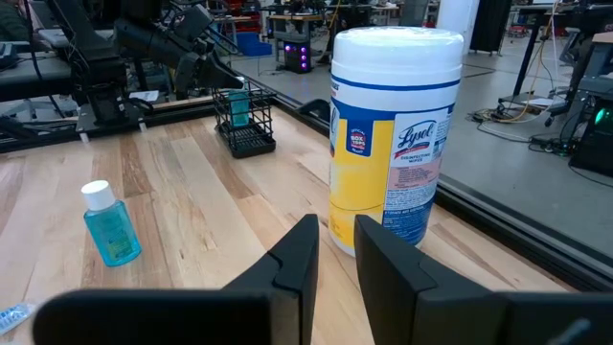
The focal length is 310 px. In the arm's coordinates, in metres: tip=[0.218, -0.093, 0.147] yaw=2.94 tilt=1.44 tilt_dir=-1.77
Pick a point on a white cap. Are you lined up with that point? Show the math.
White cap: pixel (97, 191)
Spot straight below the gripper: below the image
Gap right in the image ≈ -0.204 m
Gap up in the image ≈ 0.152 m
Image right, in the arm's axes = (cos(yaw), sin(yaw)) = (cos(2.94), sin(2.94)) = (-0.980, 0.200)
Image up, in the arm's axes = (-sin(yaw), cos(yaw)) = (-0.200, -0.980)
Move = gap right × image right + gap up × image up = -0.204 × (-0.980, 0.200) + 0.152 × (-0.200, -0.980) = (0.170, -0.190) m
Target = tip + move = (0.218, -0.093) + (0.170, -0.190) = (0.388, -0.283) m
Length of the move = √(0.170² + (-0.190)²) = 0.255 m
Lined up (within 0.02 m)? 0.255 ≥ 0.02, so no
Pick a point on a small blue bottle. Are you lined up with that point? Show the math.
Small blue bottle: pixel (107, 218)
Spot straight below the gripper: below the image
Gap right in the image ≈ -0.203 m
Gap up in the image ≈ 0.151 m
Image right, in the arm's axes = (cos(yaw), sin(yaw)) = (cos(2.94), sin(2.94)) = (-0.980, 0.200)
Image up, in the arm's axes = (-sin(yaw), cos(yaw)) = (-0.200, -0.980)
Move = gap right × image right + gap up × image up = -0.203 × (-0.980, 0.200) + 0.151 × (-0.200, -0.980) = (0.169, -0.189) m
Target = tip + move = (0.218, -0.093) + (0.169, -0.189) = (0.387, -0.282) m
Length of the move = √(0.169² + (-0.189)²) = 0.254 m
Lined up (within 0.02 m)? 0.254 ≥ 0.02, so no
